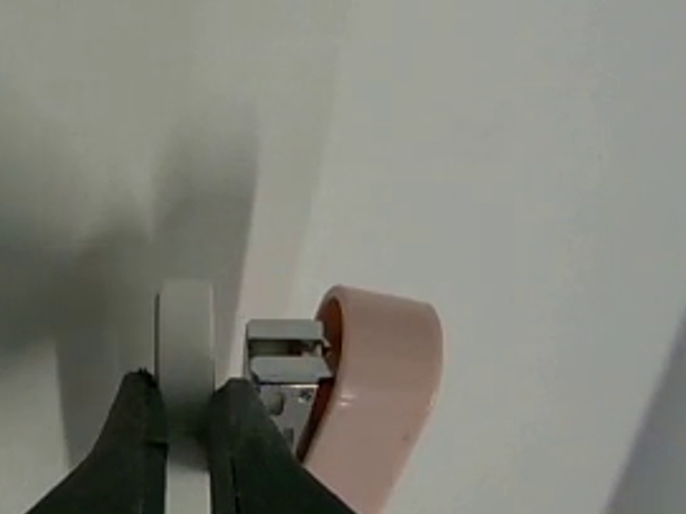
In this image, the depth of the spot at 87,82 is roughly 136 millimeters.
Measured from the camera, the spot at 332,241 is 208 millimeters away.
Of the spot at 120,31 and the spot at 325,92, the more distant from the viewpoint is the spot at 325,92.
The estimated depth of the spot at 312,127 from the camera is 184 millimeters.
Between the spot at 332,241 and the spot at 170,13, the distance is 76 millimeters.
The real-world distance between the spot at 120,31 and the spot at 87,82 is approximately 8 millimeters.
The distance between the lens and the spot at 170,13 is 143 millimeters.
The spot at 163,406 has a depth from the camera of 130 millimeters.
